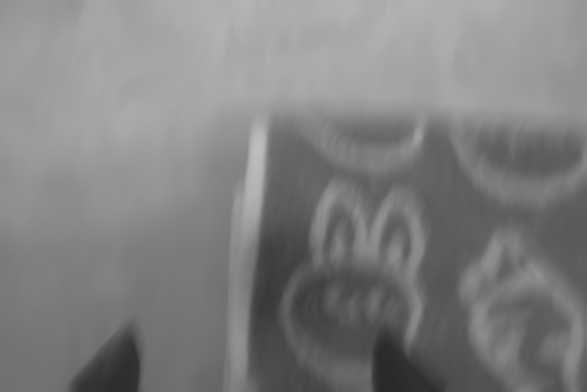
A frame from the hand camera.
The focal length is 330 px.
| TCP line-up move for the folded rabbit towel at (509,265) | right 9.1 cm, then up 0.5 cm |
